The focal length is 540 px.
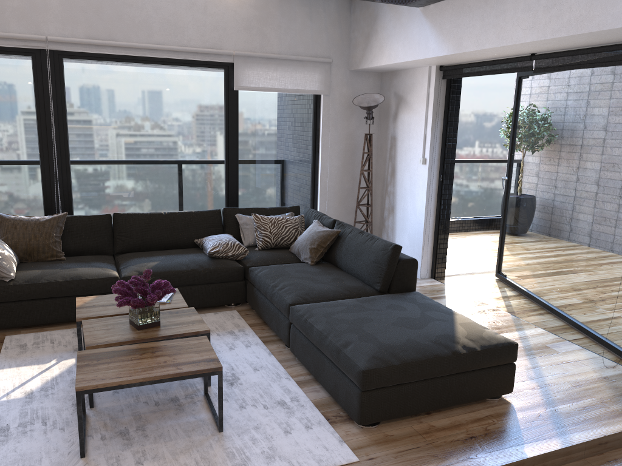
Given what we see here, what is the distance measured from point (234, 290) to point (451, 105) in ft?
8.84

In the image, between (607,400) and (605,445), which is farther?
(607,400)

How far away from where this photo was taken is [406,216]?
219 inches

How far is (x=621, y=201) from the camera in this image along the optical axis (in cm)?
375

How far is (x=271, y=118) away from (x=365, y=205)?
4.46ft

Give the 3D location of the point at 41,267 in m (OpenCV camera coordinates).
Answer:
(-2.04, 0.20, 4.07)

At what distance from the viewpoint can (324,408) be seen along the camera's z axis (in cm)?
292

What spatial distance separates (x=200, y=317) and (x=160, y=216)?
1841 mm

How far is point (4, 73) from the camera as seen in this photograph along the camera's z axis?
456 cm

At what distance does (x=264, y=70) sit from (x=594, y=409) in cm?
407

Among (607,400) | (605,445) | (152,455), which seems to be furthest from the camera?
(607,400)

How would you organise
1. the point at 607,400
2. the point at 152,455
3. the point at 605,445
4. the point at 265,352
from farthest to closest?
the point at 265,352, the point at 607,400, the point at 605,445, the point at 152,455

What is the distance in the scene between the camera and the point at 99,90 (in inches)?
192

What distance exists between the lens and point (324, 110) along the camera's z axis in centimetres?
568

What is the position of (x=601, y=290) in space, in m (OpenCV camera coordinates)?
(2.14, 0.37, 3.97)

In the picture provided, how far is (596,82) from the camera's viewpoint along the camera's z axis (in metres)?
4.03

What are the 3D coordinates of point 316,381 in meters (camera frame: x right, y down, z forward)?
(0.03, 0.84, 3.21)

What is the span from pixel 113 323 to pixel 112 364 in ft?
1.81

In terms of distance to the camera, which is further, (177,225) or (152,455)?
(177,225)

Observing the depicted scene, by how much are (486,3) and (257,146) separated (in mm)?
2625

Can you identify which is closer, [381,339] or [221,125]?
[381,339]

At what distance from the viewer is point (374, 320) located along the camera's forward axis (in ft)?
10.5

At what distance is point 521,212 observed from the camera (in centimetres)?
514
